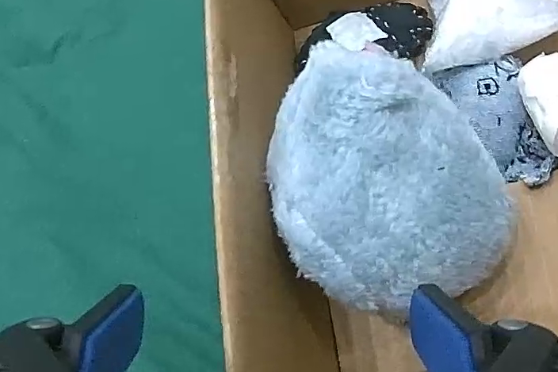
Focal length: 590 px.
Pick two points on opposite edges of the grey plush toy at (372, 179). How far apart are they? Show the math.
Actual span ≈ 6.5 cm
Opposite edges: (283, 238), (467, 119)
Apparent span = √((467 − 283)² + (238 − 119)²) = 219 px
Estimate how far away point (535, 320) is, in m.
0.192
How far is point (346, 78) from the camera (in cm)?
16.1
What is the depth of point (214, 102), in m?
0.178
